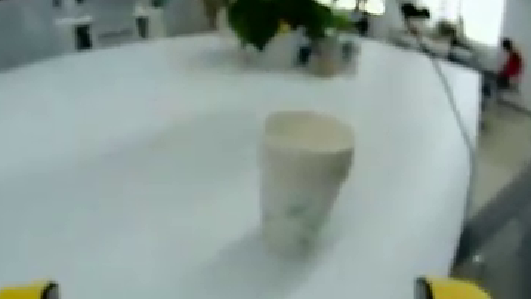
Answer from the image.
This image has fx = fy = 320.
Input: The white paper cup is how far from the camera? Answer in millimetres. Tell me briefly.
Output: The white paper cup is at a depth of 207 millimetres.
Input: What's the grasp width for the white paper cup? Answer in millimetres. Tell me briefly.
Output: The true width of the white paper cup is 59 millimetres.
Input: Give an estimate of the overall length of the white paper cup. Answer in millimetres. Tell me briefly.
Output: Lengthwise, the white paper cup comes in at around 120 millimetres.
